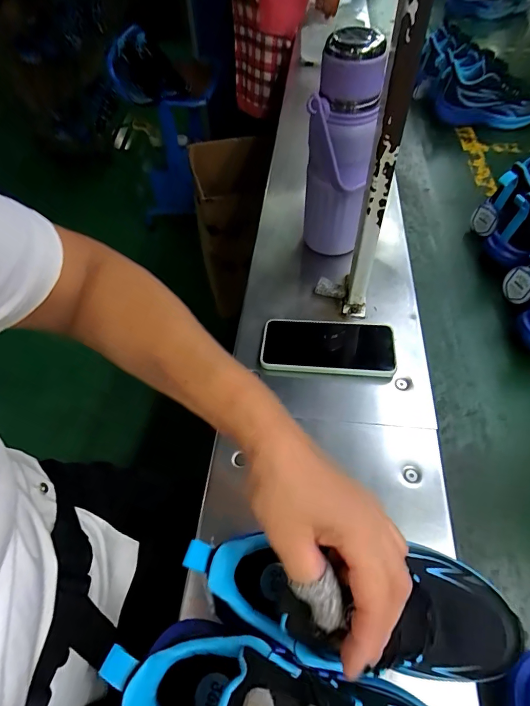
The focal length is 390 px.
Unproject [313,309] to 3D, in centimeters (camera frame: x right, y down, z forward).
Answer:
(6.7, -6.0, 53.1)

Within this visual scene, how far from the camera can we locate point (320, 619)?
0.731 feet

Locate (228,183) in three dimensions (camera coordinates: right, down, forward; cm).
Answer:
(-10.5, -48.7, 111.6)

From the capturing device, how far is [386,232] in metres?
0.639

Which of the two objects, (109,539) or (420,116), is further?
(420,116)

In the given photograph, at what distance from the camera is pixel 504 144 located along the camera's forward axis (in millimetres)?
802

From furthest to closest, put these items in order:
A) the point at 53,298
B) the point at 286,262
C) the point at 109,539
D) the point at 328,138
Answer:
the point at 286,262 > the point at 328,138 > the point at 109,539 > the point at 53,298

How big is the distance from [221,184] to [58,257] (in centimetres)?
98.4

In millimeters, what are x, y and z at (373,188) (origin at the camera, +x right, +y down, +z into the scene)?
(110, -166, 394)

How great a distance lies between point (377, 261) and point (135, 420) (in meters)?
0.412

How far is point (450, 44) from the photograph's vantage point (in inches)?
34.85

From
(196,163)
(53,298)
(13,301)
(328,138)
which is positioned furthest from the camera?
(196,163)

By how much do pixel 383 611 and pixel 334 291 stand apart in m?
0.402

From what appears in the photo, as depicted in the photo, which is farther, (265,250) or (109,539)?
(265,250)

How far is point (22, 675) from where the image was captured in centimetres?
23.7

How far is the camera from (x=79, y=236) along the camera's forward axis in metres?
0.295

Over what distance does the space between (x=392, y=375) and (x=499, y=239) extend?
0.302m

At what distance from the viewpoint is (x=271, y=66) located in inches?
47.44

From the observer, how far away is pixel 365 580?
0.664 ft

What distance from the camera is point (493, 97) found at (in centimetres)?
77.2

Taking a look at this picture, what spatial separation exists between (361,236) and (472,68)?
687 mm

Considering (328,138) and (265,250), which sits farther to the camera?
(265,250)

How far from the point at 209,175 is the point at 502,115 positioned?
30.35 inches
